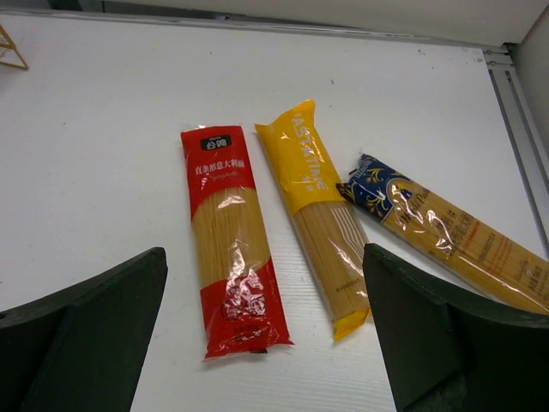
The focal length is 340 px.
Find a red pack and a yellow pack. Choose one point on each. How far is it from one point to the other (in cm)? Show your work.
Red pack: pixel (243, 312), depth ≈ 33.8 cm
Yellow pack: pixel (332, 239), depth ≈ 37.6 cm
Difference across the image ≈ 11.8 cm
Depth difference = 37.6 - 33.8 = 3.8 cm
Distance = sqrt(difference across the image^2 + depth difference^2) = sqrt(11.8^2 + 3.8^2) = 12.4 cm
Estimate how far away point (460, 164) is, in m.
0.472
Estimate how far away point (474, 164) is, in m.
0.473
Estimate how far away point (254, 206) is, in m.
0.403
